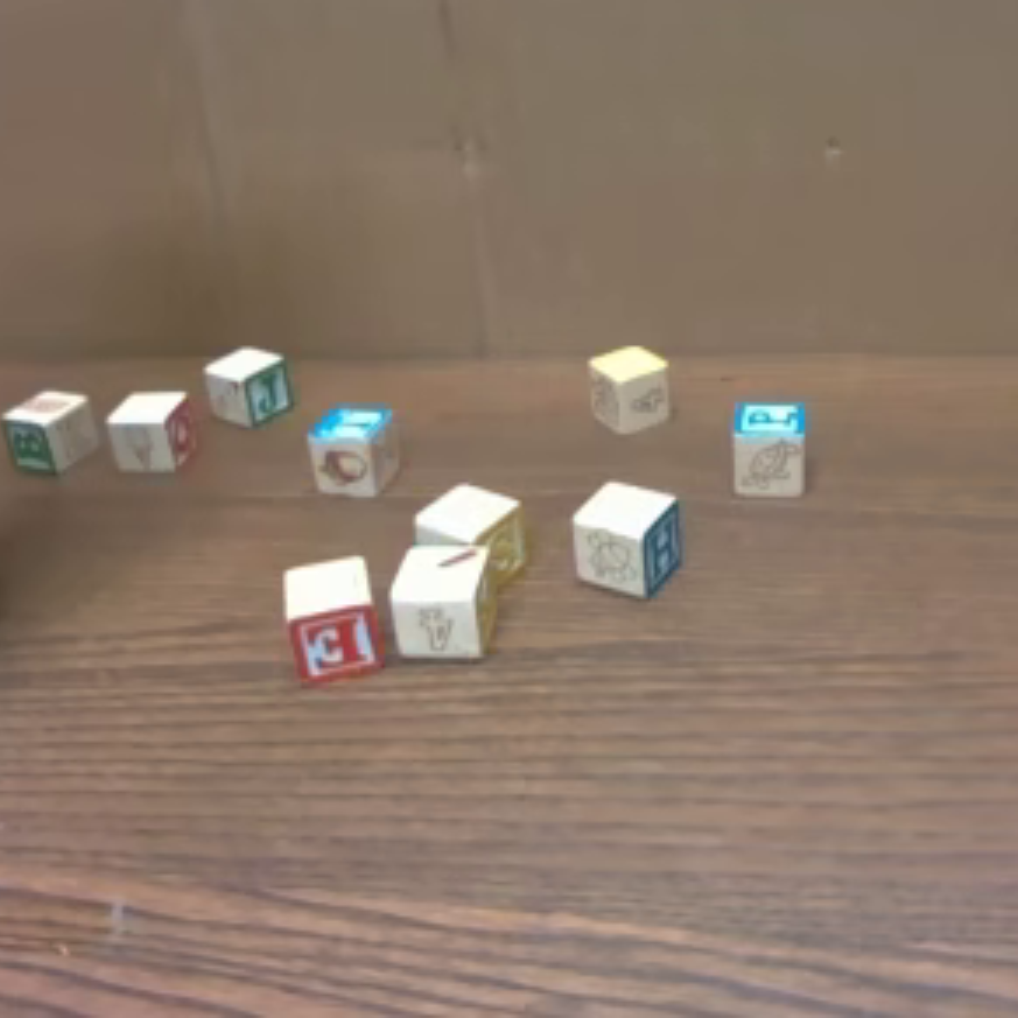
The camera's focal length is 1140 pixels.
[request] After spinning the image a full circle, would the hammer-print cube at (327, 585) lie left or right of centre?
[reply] left
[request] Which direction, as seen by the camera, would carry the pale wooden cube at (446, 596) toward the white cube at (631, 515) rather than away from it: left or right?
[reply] right
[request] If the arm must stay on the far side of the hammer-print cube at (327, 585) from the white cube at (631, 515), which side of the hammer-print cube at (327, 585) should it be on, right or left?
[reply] left
